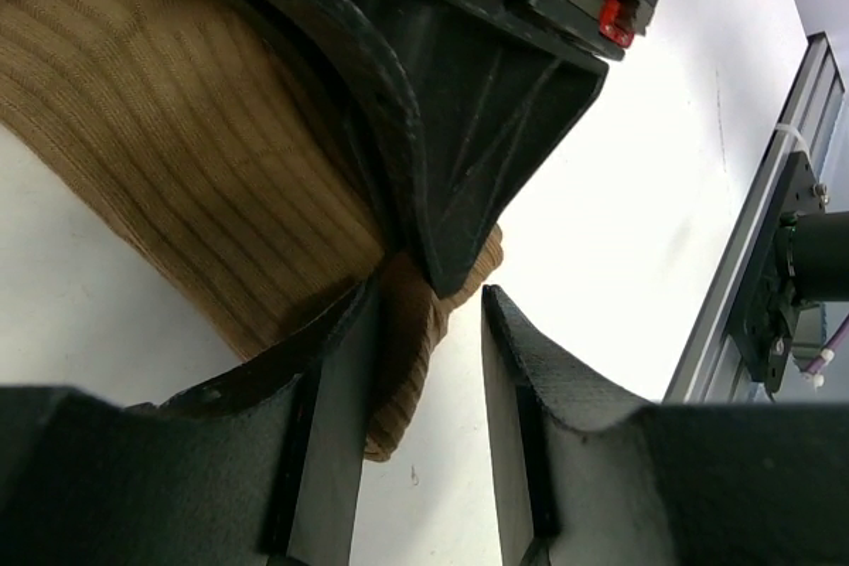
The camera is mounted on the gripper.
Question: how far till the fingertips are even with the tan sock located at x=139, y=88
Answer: 2.8 cm or so.

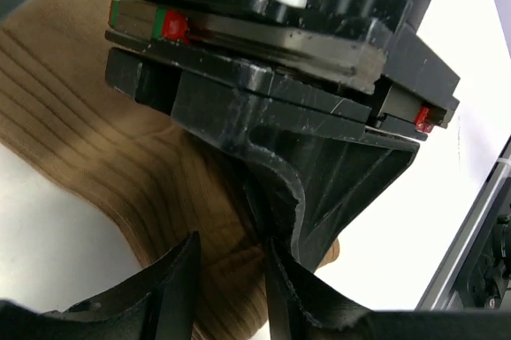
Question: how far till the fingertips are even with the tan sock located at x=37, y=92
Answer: 3.4 cm or so.

